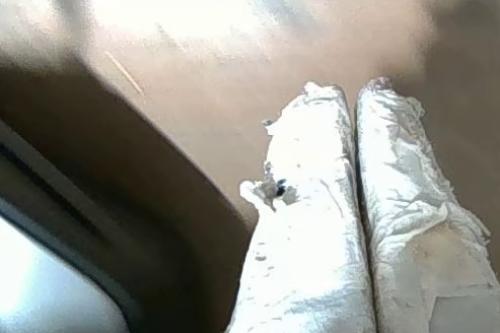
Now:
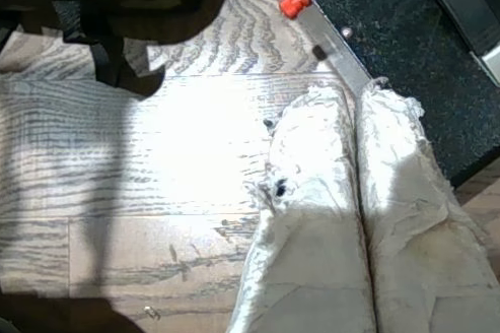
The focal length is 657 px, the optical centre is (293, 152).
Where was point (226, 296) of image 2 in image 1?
[218, 80]
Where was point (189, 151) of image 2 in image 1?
out of view
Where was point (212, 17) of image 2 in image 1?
out of view
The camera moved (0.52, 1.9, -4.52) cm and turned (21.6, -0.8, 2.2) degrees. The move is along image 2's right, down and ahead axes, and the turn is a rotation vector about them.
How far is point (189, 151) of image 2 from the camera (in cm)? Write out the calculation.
In image 1: out of view, so can't triangulate
Estimated depth ≈ 61.8 cm
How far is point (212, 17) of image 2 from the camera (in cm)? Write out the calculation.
In image 1: out of view, so can't triangulate
Estimated depth ≈ 62.7 cm
